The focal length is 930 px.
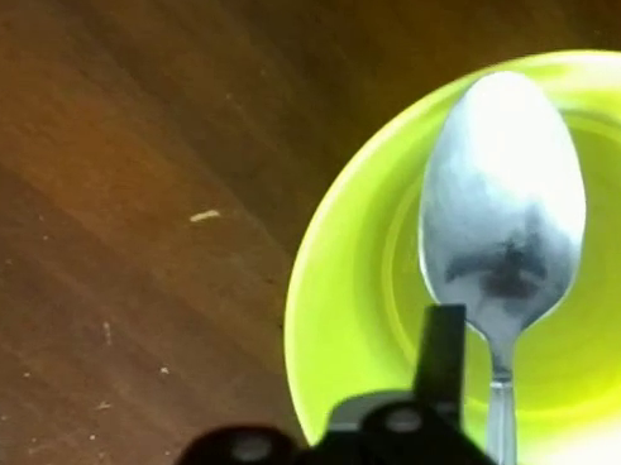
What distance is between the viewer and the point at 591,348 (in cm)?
23.3

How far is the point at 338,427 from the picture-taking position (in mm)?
129

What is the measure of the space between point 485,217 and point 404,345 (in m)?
0.065

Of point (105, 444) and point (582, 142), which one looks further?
point (105, 444)

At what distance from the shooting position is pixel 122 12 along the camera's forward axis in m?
0.225

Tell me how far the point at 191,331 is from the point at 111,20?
0.077 metres

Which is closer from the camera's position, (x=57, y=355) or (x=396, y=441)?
(x=396, y=441)

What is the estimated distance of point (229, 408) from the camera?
250 mm

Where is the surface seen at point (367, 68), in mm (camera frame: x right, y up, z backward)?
(14, 39, -222)

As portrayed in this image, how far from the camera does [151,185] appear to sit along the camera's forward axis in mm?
235

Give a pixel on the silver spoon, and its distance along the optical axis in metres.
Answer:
(502,180), 0.177 metres

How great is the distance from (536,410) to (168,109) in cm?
11.9

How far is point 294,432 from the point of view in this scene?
25.0 cm

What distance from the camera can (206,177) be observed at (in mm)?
234

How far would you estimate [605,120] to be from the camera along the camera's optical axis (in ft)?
0.703

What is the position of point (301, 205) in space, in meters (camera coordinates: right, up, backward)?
(-0.002, 0.007, -0.233)

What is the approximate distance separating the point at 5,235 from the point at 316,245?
0.092 m

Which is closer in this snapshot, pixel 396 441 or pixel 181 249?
pixel 396 441
